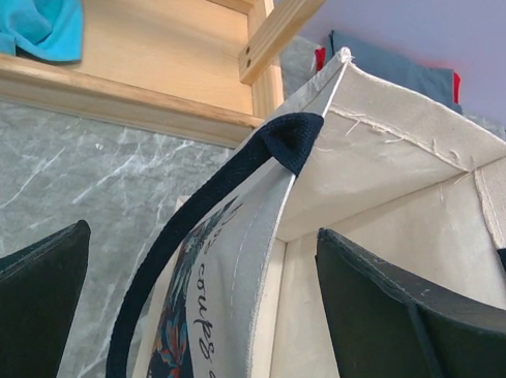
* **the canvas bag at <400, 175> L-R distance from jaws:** Right: 5 inches
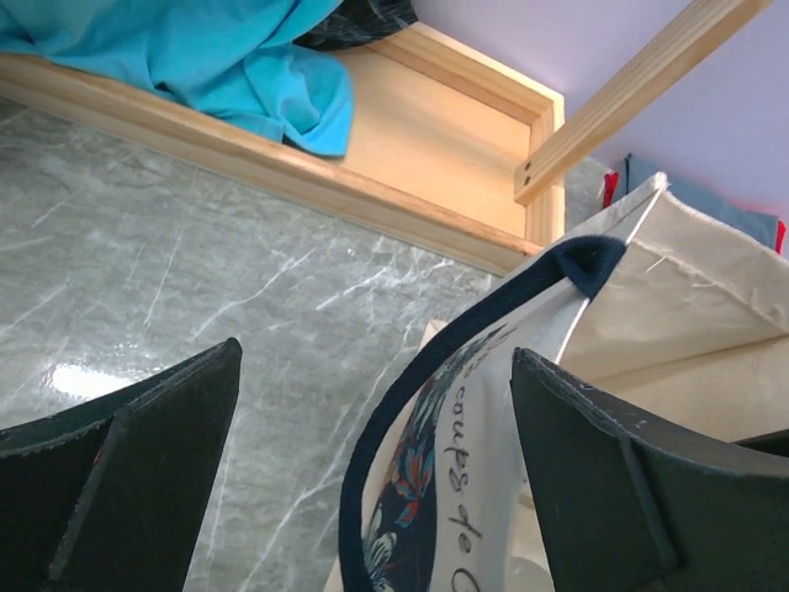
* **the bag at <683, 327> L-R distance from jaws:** Right: 7 inches
